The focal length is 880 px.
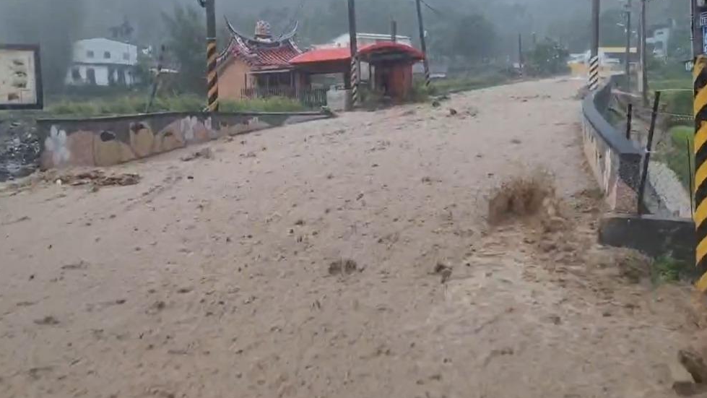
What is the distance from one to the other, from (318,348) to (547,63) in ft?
223

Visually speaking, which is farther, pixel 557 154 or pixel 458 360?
pixel 557 154

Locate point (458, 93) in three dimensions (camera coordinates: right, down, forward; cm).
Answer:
(453, -456, 3831)

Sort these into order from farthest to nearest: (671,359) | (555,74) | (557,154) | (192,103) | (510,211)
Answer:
(555,74), (192,103), (557,154), (510,211), (671,359)

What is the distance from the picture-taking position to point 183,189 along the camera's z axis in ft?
38.2

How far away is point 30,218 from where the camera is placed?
10.3 meters

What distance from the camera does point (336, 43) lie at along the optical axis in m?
47.1

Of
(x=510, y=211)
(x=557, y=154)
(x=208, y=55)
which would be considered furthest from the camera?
(x=208, y=55)

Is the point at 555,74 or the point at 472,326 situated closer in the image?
the point at 472,326

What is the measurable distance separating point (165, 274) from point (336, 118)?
16633 mm

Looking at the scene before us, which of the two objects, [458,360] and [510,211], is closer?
[458,360]

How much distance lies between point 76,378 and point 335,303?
1.96 metres

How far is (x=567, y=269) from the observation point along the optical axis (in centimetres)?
669

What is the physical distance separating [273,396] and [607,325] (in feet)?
7.41

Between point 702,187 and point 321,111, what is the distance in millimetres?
19925

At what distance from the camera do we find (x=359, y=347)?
5.36 metres

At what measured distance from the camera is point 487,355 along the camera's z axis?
16.9ft

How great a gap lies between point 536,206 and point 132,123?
9.85 metres

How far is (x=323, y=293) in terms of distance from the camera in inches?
256

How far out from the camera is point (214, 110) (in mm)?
20149

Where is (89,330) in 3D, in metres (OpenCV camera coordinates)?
(-1.75, 0.87, 5.79)

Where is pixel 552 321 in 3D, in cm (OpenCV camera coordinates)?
(127, 78, 564)

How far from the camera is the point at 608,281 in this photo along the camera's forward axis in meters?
6.43
